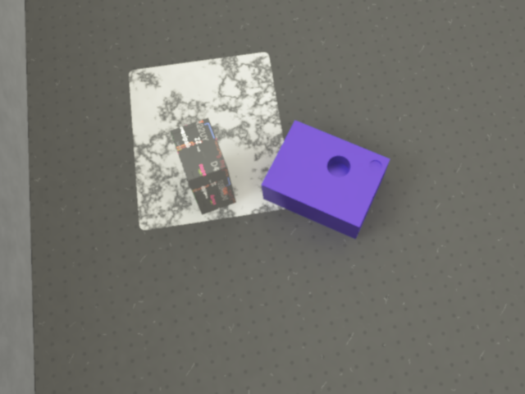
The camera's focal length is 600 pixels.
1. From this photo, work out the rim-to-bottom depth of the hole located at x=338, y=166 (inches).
1 inch
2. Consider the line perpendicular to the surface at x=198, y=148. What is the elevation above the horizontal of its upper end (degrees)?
90 degrees
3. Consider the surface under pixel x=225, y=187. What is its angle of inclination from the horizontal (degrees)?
90 degrees
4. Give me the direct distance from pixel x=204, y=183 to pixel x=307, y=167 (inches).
6 inches
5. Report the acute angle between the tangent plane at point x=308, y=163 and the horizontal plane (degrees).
0 degrees
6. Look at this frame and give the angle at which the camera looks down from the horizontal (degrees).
68 degrees
